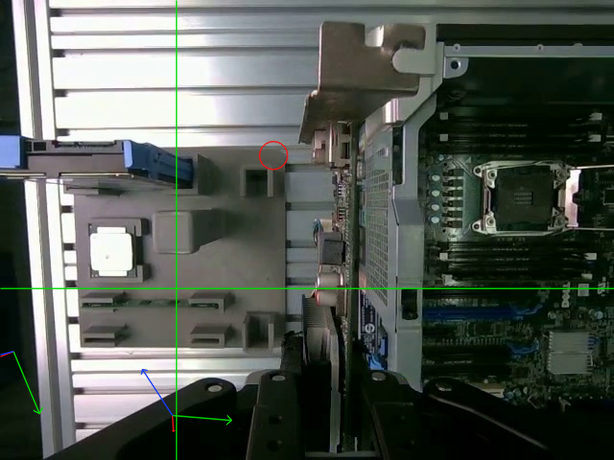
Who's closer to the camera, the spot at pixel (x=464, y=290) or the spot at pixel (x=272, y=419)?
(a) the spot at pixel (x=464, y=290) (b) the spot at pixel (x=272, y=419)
(b)
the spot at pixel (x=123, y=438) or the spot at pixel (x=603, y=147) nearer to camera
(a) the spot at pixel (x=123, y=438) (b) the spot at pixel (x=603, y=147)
(a)
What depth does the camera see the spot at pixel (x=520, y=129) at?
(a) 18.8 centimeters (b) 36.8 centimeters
(b)
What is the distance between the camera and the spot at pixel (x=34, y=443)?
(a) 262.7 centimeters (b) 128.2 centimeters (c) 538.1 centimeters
(b)
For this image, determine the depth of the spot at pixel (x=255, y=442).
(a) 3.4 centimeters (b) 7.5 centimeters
(b)
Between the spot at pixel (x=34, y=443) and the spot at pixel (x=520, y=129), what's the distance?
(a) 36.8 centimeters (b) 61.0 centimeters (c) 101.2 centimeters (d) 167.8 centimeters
(d)
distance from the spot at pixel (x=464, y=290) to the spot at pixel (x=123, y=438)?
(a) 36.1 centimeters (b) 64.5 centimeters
(a)
